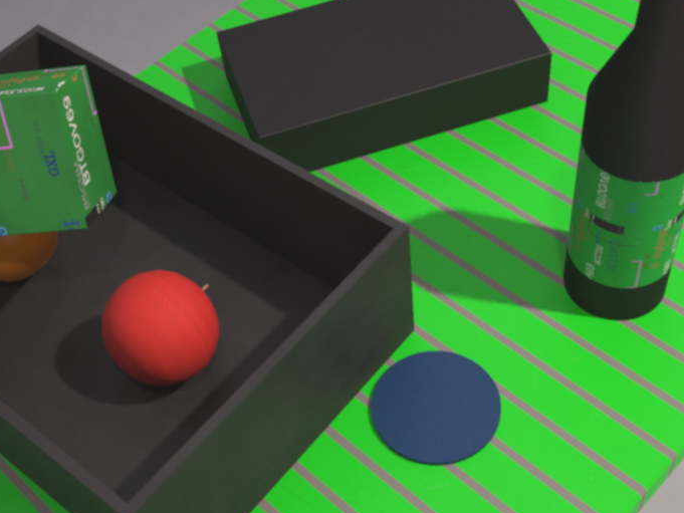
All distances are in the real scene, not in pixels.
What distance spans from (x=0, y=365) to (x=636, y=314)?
0.48 meters

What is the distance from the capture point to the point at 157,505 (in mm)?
606

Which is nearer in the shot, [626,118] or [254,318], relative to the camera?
[626,118]

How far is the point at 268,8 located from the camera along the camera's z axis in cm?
105.1

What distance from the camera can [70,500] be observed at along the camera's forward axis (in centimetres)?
68.0

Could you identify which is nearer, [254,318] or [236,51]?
[254,318]

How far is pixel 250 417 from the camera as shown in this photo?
648 millimetres

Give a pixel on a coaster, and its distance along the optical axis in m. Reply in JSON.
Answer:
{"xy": [436, 408], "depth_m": 0.747}

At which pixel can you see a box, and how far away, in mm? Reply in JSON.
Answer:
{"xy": [385, 66], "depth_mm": 898}

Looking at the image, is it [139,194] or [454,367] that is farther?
[139,194]

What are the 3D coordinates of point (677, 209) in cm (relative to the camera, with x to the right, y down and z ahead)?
(22.0, -3.1, 70.0)

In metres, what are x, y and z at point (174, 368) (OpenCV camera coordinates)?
(-0.116, 0.078, 0.731)

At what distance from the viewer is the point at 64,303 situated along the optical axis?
2.740ft

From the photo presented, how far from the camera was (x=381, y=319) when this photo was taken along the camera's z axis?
73.7 centimetres

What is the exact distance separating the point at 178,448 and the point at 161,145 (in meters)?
0.25

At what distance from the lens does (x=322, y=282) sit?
0.83 m

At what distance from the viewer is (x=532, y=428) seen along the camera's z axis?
735 millimetres

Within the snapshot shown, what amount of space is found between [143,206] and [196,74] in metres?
0.17

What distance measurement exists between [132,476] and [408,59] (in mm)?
413
